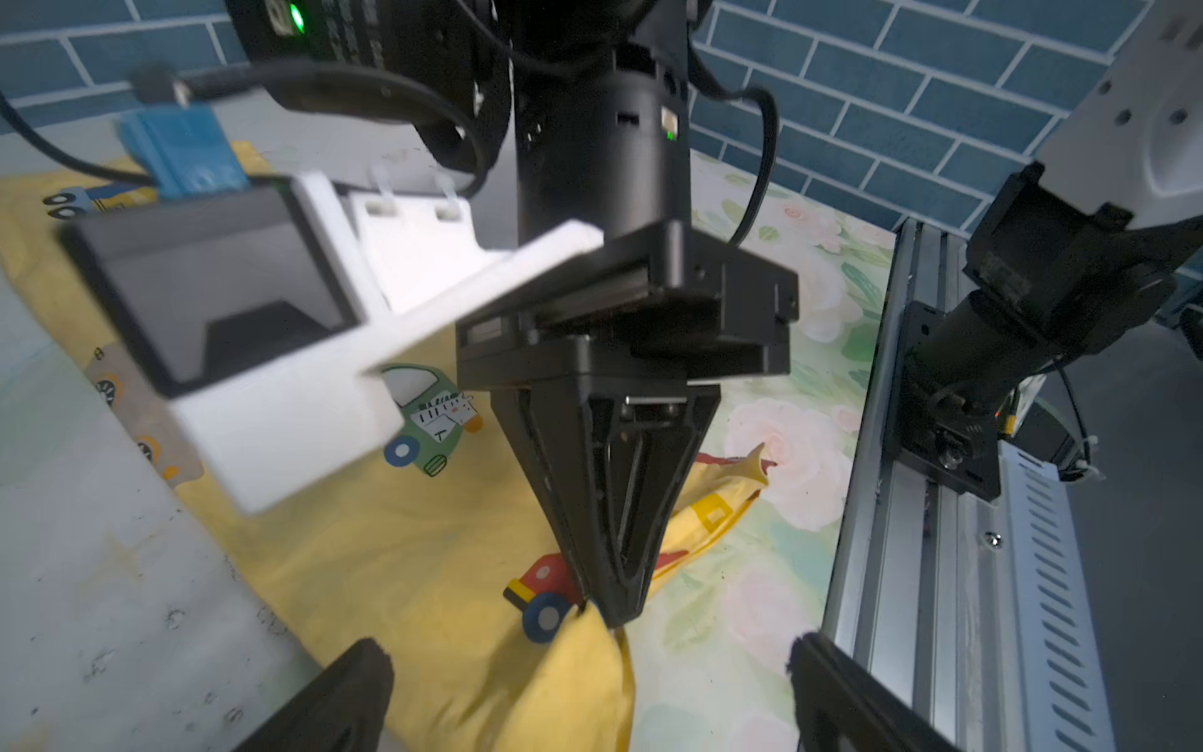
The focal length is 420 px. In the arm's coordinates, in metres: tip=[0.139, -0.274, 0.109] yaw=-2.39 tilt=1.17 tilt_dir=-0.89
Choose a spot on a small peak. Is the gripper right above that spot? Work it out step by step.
Small peak: at (606, 625)
Spot straight below the gripper: (546, 702)
Gap right in the image ≈ 0.012 m
Gap up in the image ≈ 0.013 m
Image right, in the arm's axes = (cos(yaw), sin(yaw)) = (cos(-2.39), sin(-2.39)) = (-0.731, -0.683)
Image up, in the arm's axes = (-sin(yaw), cos(yaw)) = (0.683, -0.731)
Move = gap right * image right + gap up * image up = 0.012 * (-0.731, -0.683) + 0.013 * (0.683, -0.731) = (0.000, -0.018) m
New position = tip + move = (0.139, -0.274) + (0.000, -0.018) = (0.139, -0.292) m
Distance to move = sqrt(0.000^2 + (-0.018)^2) = 0.018 m
Lined up (within 0.02 m)? 0.018 < 0.02, so yes
